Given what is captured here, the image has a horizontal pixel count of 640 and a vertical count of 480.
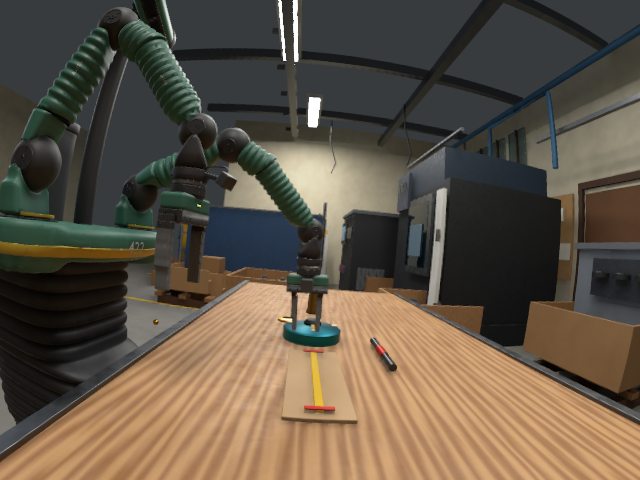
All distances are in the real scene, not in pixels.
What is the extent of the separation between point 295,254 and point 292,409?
5066mm

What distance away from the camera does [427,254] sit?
404.2cm

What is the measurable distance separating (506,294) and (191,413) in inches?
165.93

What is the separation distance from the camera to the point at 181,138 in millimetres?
500

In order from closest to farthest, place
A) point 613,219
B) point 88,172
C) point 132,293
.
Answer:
1. point 88,172
2. point 613,219
3. point 132,293

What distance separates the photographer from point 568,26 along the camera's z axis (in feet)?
9.579

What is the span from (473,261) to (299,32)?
426.1 centimetres

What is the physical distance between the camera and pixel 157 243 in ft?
1.478

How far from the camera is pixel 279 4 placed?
356.1 centimetres

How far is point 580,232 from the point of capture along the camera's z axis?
4.206 m

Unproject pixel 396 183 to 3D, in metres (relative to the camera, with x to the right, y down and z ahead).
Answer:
(2.423, -1.790, 9.864)

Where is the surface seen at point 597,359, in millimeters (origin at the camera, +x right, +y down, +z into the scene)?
(2138, 920, 1694)

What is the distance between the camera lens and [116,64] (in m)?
0.608

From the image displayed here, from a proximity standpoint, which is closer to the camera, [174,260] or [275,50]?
[275,50]

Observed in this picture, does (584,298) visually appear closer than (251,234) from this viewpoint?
Yes

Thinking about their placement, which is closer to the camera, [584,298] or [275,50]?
[584,298]

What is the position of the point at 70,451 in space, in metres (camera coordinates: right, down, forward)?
(-0.298, 0.253, 0.241)

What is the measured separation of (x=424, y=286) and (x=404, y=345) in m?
3.516

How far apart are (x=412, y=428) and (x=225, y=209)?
5.409 m

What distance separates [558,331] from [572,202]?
3578 mm

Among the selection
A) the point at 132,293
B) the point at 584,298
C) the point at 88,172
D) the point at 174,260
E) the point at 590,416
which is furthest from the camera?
the point at 174,260

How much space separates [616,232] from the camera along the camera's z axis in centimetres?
342.4

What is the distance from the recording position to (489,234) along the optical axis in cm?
366.6
